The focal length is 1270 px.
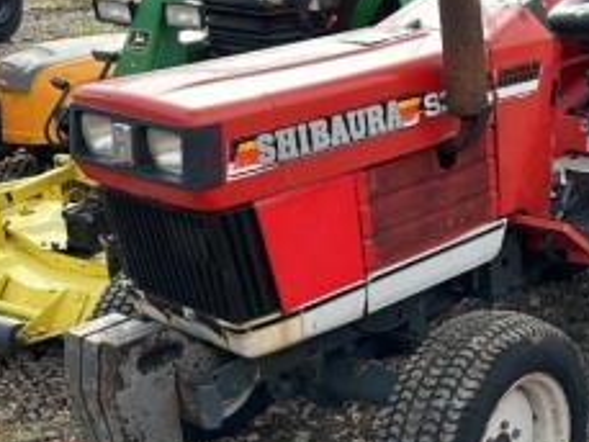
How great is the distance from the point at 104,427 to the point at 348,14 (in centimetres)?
184

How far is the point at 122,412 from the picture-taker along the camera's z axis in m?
3.32

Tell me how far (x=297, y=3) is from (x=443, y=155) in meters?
1.15

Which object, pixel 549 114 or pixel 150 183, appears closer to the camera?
pixel 150 183

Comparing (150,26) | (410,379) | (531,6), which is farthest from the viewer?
(150,26)

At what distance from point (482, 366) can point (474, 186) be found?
804mm

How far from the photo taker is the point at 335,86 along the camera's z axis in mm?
3165

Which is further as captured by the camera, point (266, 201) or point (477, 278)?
point (477, 278)

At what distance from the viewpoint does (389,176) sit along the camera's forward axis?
10.9 ft

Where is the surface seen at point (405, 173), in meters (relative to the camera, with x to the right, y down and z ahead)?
(0.29, -0.13, 3.36)

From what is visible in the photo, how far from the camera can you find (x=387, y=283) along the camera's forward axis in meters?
3.37

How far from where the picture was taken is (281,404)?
416 centimetres

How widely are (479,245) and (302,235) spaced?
0.70 meters

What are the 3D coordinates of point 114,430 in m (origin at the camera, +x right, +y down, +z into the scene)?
(-0.45, 0.53, 3.33)

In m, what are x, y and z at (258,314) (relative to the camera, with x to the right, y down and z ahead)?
(-0.08, 0.23, 3.13)

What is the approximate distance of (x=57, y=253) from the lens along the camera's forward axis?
480cm

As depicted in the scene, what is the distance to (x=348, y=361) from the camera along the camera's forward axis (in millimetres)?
3507

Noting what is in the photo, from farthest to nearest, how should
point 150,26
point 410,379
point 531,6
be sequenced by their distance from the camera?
point 150,26, point 531,6, point 410,379

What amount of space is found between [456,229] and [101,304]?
1.11 metres

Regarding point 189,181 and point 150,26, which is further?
point 150,26

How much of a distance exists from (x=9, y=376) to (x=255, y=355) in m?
1.79

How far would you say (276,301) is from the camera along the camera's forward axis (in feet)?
10.3

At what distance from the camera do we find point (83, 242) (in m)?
4.76
